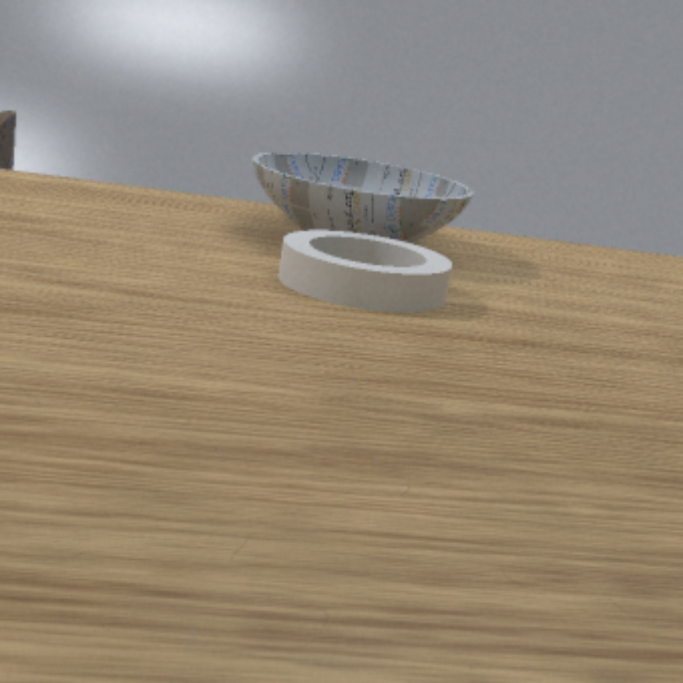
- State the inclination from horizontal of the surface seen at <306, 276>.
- approximately 90 deg
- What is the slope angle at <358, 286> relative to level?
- approximately 90 deg
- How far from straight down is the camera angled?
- approximately 74 deg
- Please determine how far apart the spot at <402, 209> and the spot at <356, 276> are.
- approximately 13 centimetres
